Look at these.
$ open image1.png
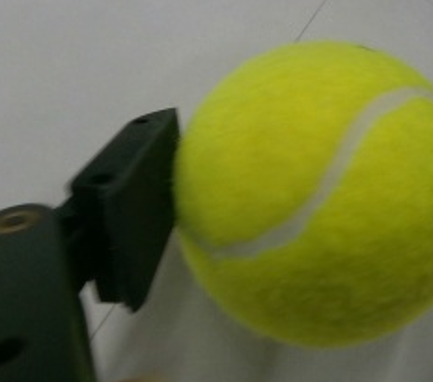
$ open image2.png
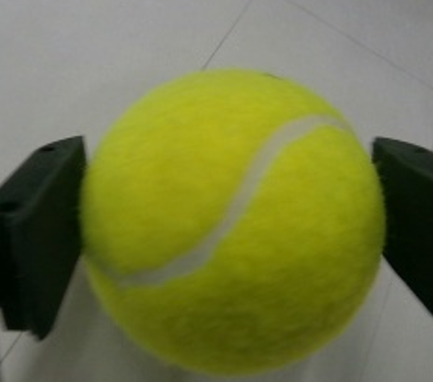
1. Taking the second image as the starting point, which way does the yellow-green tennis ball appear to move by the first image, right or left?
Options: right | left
right
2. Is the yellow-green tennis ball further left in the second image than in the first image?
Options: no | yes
yes
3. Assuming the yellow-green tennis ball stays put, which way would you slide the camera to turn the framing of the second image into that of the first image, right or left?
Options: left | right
left
